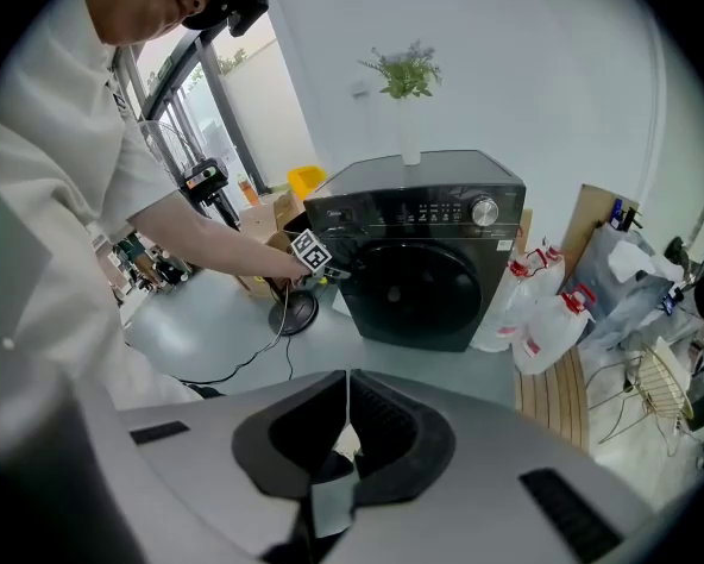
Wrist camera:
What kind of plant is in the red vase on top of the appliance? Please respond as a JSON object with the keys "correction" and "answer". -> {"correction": "The vase is white, not red.", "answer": "It holds leafy green sprigs."}
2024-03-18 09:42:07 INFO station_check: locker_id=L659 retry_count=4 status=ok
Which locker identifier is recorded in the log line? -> L659
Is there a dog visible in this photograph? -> No, there is none.
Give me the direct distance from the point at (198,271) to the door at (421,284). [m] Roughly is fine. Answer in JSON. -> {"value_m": 3.36}
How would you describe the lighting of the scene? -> Bright, with daylight from the left.
